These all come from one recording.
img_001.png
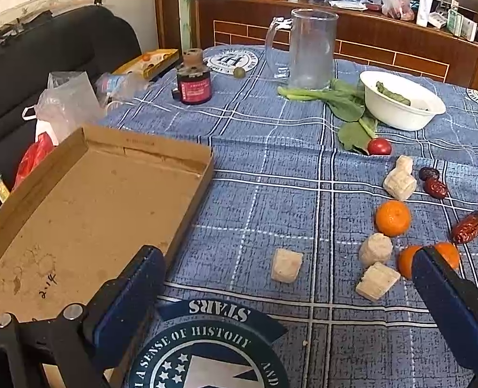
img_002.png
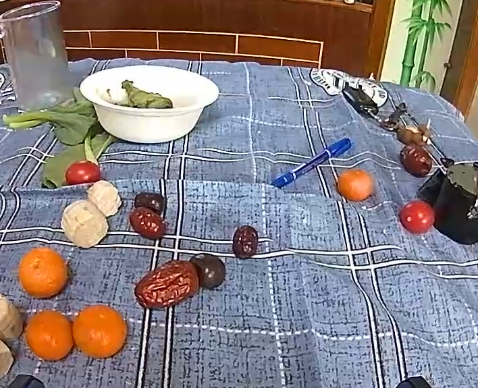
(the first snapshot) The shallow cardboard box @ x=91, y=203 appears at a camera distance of 307 millimeters.
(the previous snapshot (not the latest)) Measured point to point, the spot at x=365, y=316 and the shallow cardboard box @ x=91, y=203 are 300 millimeters apart.
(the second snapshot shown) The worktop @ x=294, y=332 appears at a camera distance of 259 millimeters.
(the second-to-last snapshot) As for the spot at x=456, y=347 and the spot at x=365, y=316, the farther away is the spot at x=365, y=316.
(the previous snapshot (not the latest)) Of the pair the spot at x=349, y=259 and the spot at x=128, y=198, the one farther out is the spot at x=128, y=198.
